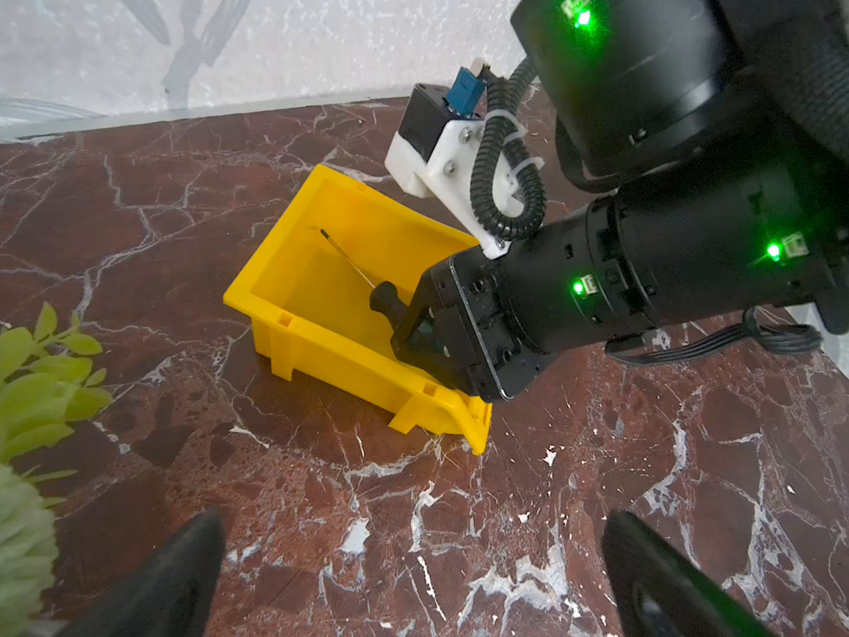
1. Is the bright yellow plastic open-top bin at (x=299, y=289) less than 500 mm away from the gripper tips or not? Format: JSON
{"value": true}
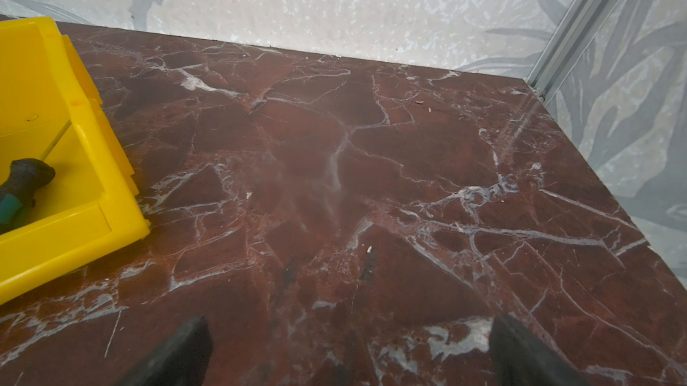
2. Is the bright yellow plastic open-top bin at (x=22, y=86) less than 800 mm away from the gripper tips or not? Format: JSON
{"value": true}
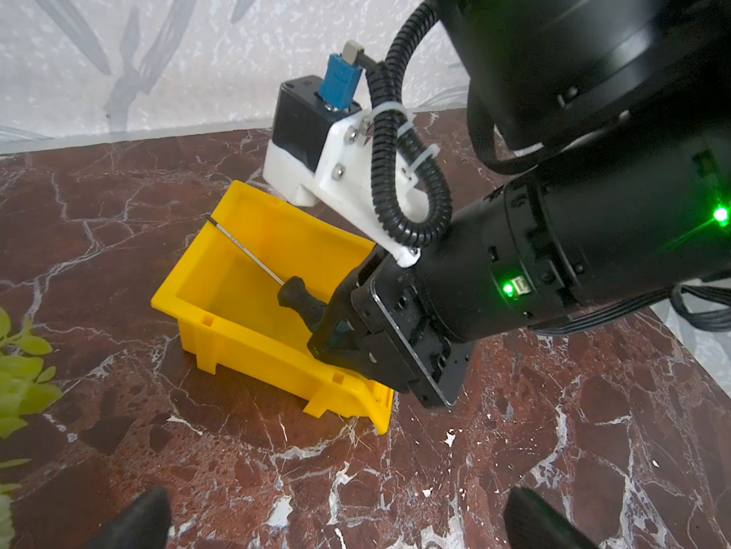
3. Is the bright yellow plastic open-top bin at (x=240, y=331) less than 98 mm away from the gripper tips or not? Format: JSON
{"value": false}
